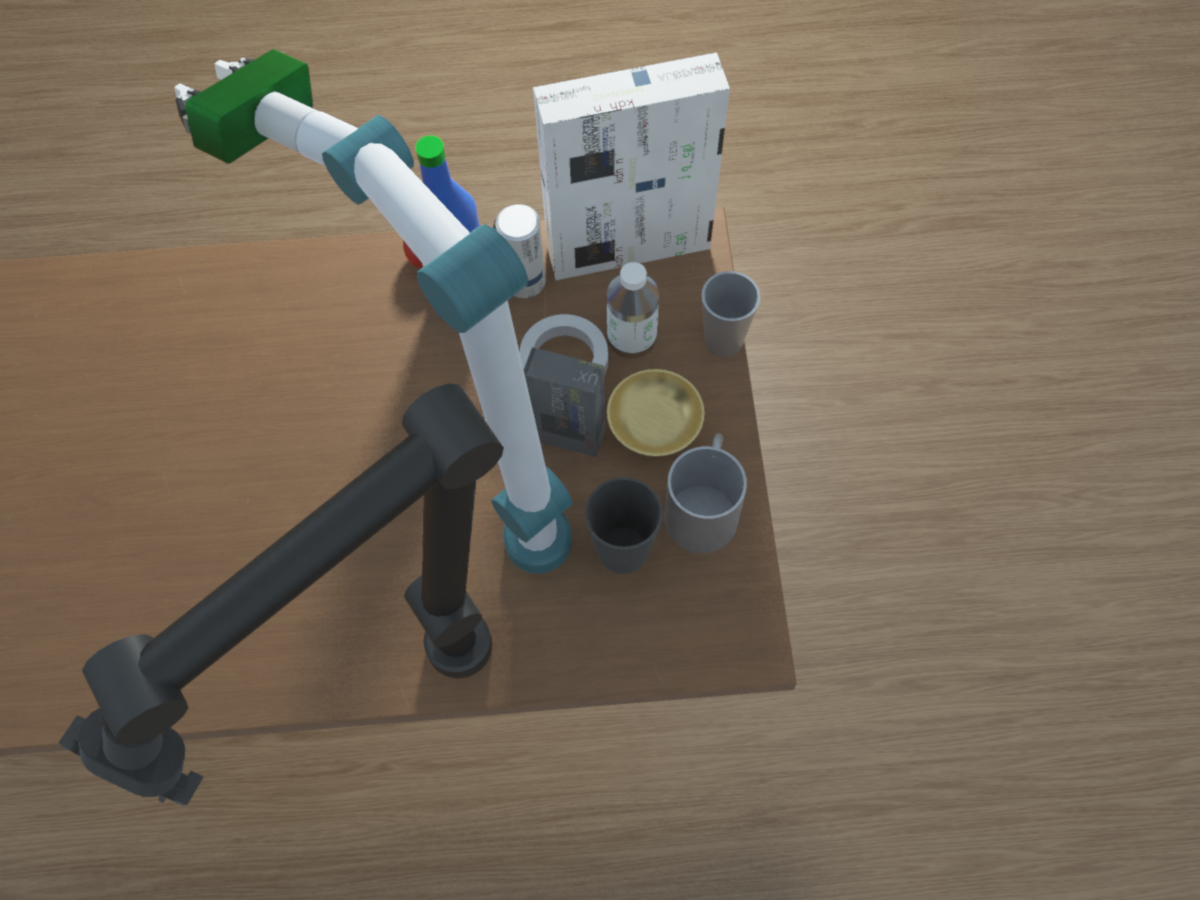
Compute the depth of the box at x=566, y=400 in camera coordinates. Report lengths in meters.
Answer:
roughly 1.34 metres
Find the depth of the bowl at x=655, y=412. Report lengths in meters.
Answer:
roughly 1.48 metres
how far away is the cup at x=623, y=522 from the camera in this shot
Report lengths in meters.
Answer:
roughly 1.40 metres
What's the distance to the bottle at x=632, y=312 from the camera position (meters)?
Answer:
roughly 1.42 metres
